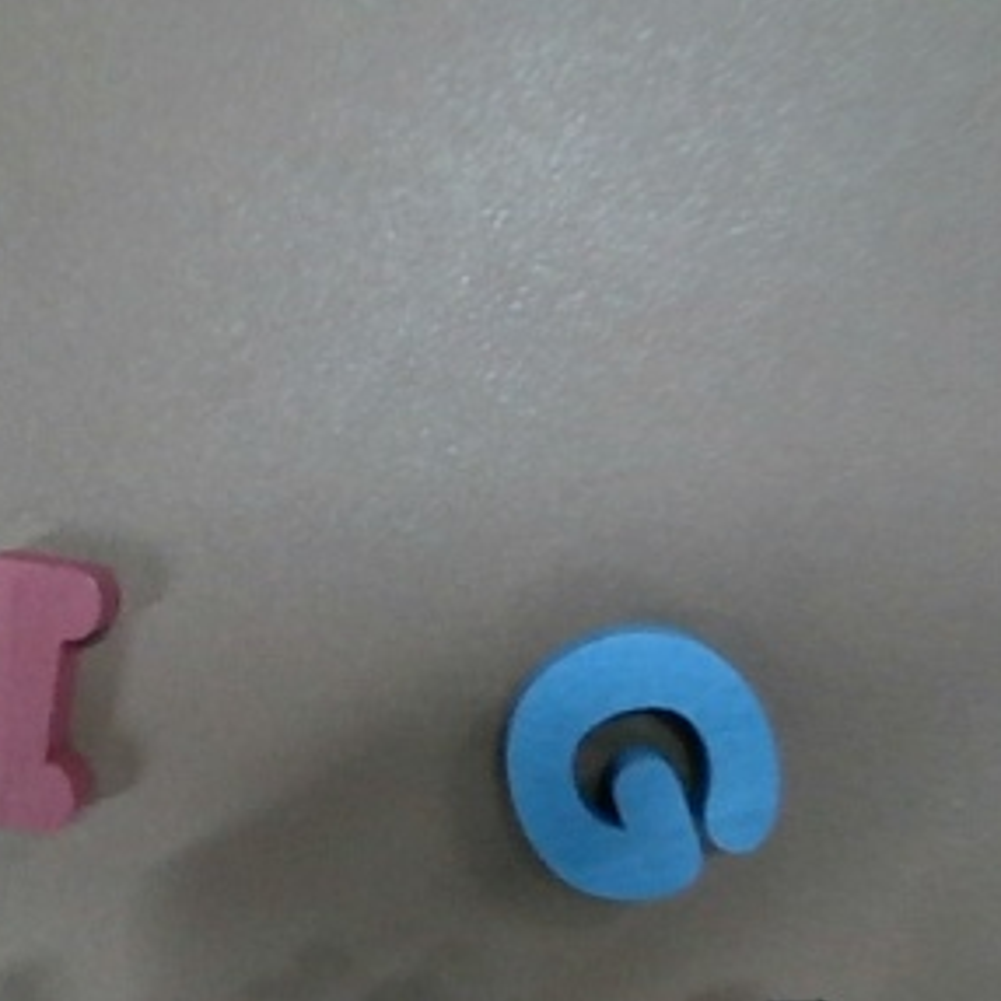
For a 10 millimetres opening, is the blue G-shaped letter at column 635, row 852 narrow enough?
no
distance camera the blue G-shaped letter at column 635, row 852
roughly 6.3 inches
